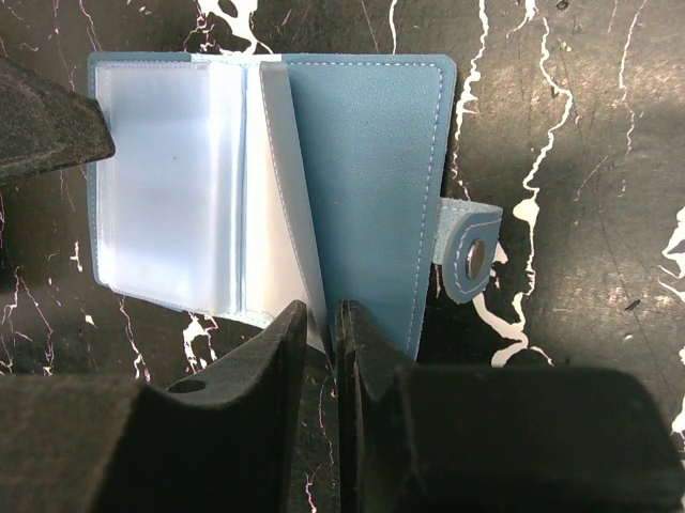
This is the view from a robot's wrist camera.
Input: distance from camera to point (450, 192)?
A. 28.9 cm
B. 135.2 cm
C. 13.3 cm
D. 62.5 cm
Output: C
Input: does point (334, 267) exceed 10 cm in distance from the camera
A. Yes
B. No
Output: A
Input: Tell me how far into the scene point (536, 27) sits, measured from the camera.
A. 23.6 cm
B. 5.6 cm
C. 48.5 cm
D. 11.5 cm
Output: D
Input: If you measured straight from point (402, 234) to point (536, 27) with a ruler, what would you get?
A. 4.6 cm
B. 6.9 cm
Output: B
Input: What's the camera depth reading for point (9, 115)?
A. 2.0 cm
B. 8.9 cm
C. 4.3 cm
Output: B
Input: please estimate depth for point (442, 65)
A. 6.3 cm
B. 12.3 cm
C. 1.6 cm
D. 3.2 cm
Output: B
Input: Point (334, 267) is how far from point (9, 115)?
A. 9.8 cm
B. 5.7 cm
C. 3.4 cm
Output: A
